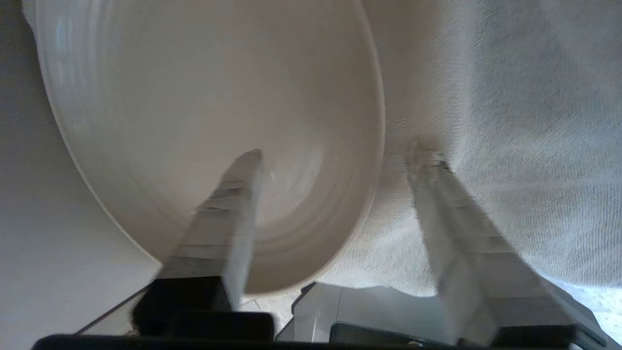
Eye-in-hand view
**Estimate the distance between the camera and the surface at (308, 119). No need to be exact.**
14 centimetres.

**What depth would a depth sensor at the camera report for the surface at (59, 199)? No need to be exact.**
21 centimetres.

**Which one is closer up, the surface at (267, 239) or the surface at (75, 189)?**
The surface at (267, 239).

**Give the depth of the surface at (85, 197) relative to the camera. No need to be exact.**
23 centimetres.

**Give the 3D distance separating the surface at (267, 239) and the surface at (85, 197). No need to be exact.**
16 centimetres.

**How far is the surface at (308, 119) to the surface at (59, 199)? No need to be exact.**
19 centimetres.

**Find the depth of the surface at (62, 113). No need to be exact.**
17 centimetres.

**The surface at (198, 64) is how far from the camera? No need to be exact.**
16 centimetres.

